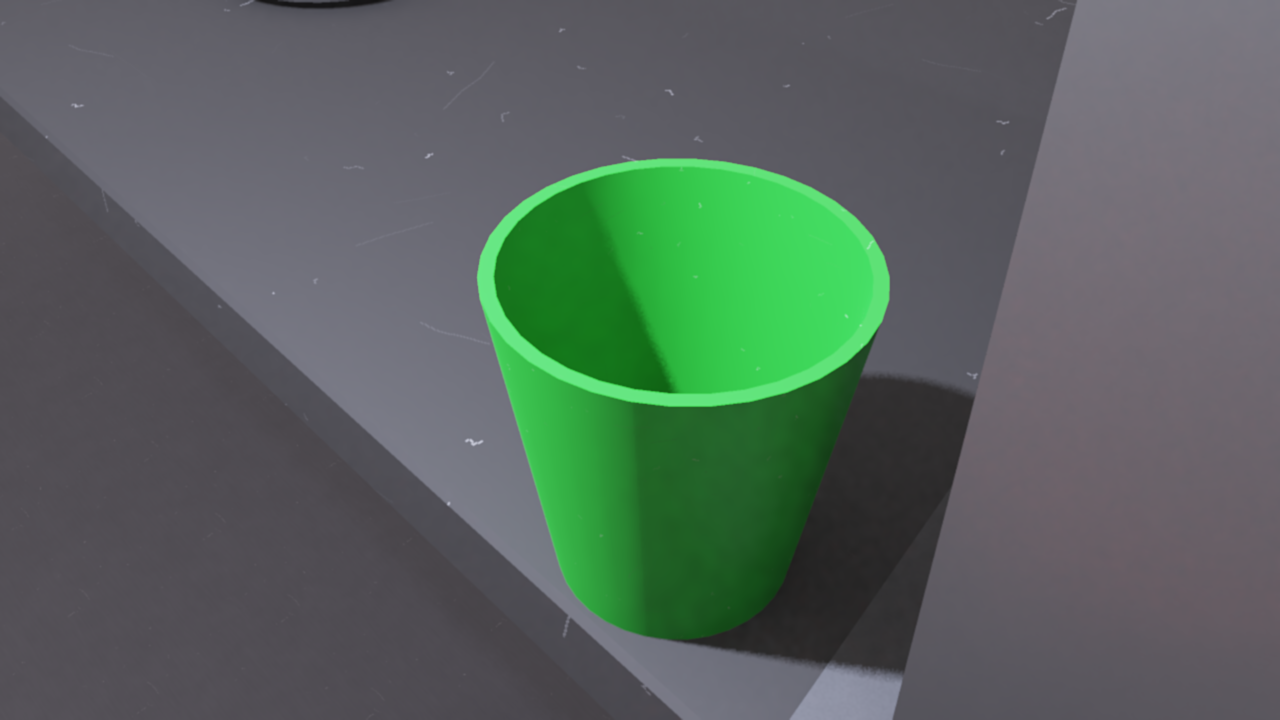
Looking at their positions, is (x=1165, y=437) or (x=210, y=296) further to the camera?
(x=210, y=296)

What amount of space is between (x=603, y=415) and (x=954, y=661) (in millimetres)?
82

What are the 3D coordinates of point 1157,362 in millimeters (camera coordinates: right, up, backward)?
(71, 0, -162)

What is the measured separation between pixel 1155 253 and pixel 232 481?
5.080ft

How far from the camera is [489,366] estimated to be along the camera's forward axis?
338 mm

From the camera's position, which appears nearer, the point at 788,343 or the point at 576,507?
the point at 576,507

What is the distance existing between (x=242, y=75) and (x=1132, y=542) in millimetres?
395

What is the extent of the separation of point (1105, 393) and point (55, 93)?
423 millimetres

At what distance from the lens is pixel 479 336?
348 mm

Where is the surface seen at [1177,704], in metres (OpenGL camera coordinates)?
(0.087, -0.056, -0.191)

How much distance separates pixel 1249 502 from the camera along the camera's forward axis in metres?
0.163

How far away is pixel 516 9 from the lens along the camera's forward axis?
51.5 centimetres

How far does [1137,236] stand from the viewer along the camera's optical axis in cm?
15.4

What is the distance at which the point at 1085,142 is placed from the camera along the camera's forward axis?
0.152 meters

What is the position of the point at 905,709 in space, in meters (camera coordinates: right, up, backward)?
(0.054, -0.071, -0.241)

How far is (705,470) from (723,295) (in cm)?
6.9

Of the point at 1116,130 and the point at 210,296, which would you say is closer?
the point at 1116,130

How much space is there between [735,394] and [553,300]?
7.1 centimetres

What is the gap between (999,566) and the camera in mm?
202

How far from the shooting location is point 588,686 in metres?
0.286

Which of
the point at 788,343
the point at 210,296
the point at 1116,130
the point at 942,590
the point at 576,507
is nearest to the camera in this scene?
the point at 1116,130

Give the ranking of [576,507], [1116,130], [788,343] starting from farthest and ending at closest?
1. [788,343]
2. [576,507]
3. [1116,130]

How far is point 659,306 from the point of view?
281 millimetres
